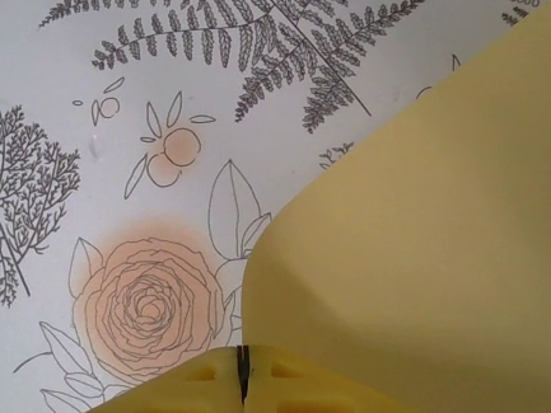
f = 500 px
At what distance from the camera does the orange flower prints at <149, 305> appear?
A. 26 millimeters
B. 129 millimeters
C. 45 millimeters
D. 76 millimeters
B
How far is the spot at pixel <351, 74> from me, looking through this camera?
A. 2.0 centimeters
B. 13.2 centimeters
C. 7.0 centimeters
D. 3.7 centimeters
B
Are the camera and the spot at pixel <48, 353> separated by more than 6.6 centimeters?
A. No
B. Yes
B
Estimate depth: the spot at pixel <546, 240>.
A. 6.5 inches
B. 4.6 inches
B
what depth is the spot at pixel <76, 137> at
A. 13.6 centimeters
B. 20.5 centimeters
A
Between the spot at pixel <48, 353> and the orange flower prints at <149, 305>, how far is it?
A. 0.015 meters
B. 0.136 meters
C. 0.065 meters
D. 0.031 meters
D
